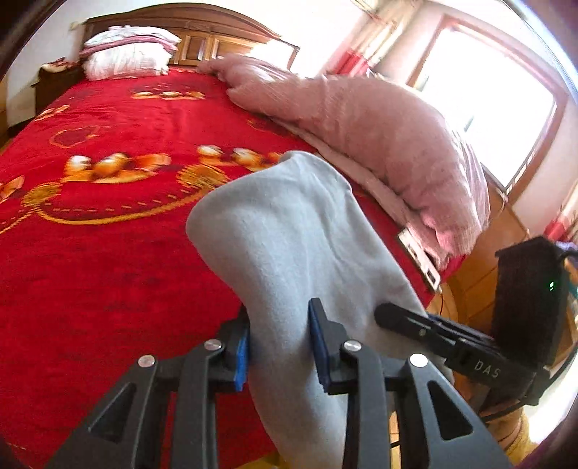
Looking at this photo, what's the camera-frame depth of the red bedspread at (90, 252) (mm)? In camera coordinates, the red bedspread at (90, 252) has a depth of 183 millimetres.
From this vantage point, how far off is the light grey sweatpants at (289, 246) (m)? The range from the camera to the light grey sweatpants at (289, 246) is 0.121 metres.
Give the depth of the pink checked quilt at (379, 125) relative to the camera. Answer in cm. From where the picture was taken, the pink checked quilt at (379, 125) is about 44.4 centimetres away.
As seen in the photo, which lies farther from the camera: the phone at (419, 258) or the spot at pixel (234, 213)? Of the phone at (419, 258) and the spot at pixel (234, 213), the more remote from the camera is the phone at (419, 258).
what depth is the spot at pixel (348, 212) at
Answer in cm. The spot at pixel (348, 212) sits 16.6 centimetres from the camera.
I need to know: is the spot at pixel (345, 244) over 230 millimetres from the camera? No.
